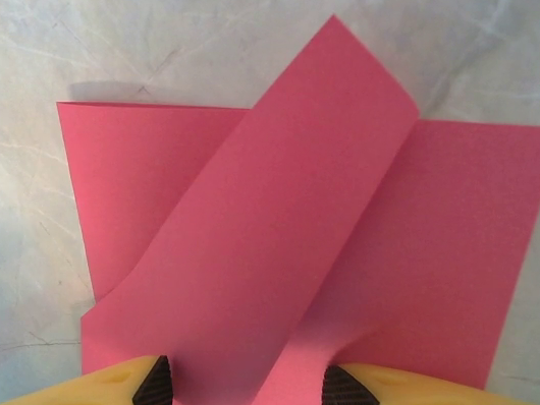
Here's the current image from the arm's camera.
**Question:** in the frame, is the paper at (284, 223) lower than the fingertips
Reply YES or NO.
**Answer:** NO

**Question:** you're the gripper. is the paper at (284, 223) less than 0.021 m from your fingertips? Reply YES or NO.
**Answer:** NO

